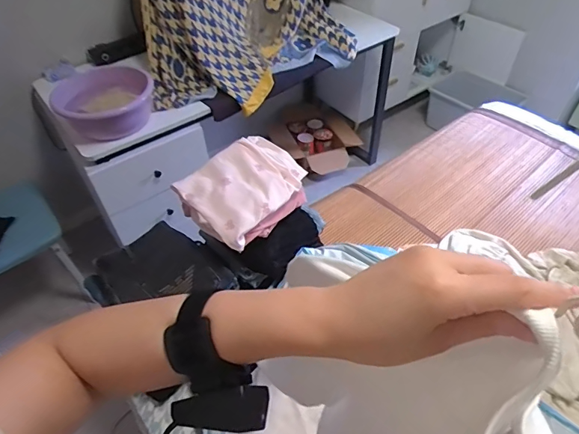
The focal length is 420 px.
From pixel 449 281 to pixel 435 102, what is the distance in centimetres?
249.1

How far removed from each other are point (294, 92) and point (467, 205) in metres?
1.27

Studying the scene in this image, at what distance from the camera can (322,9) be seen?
1750mm

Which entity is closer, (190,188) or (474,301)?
(474,301)

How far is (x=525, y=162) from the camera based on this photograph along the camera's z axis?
152.6 centimetres

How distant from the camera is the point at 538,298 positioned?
0.23m

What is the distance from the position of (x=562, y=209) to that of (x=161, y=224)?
1319 millimetres

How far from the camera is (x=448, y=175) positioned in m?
1.47

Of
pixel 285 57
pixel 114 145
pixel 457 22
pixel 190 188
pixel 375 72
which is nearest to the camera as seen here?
pixel 190 188

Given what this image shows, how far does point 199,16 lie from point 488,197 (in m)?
1.18

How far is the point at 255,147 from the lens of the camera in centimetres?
104.6

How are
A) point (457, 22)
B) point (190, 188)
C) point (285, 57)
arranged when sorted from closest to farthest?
point (190, 188)
point (285, 57)
point (457, 22)

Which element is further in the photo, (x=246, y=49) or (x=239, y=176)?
(x=246, y=49)

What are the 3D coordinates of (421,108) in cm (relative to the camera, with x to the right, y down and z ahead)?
(80.0, -66.0, 253.0)

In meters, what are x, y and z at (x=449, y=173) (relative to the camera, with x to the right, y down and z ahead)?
(0.565, -0.151, 1.469)

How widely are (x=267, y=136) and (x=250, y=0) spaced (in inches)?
31.14

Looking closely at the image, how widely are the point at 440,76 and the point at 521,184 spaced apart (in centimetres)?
143.4

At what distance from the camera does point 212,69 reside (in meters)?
1.46

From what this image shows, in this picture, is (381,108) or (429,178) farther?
(381,108)

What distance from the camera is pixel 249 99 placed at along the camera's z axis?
58.20 inches

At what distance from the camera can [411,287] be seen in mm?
234

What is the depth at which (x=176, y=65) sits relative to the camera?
4.871 feet

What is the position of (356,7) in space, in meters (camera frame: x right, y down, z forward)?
(0.301, -0.942, 1.873)
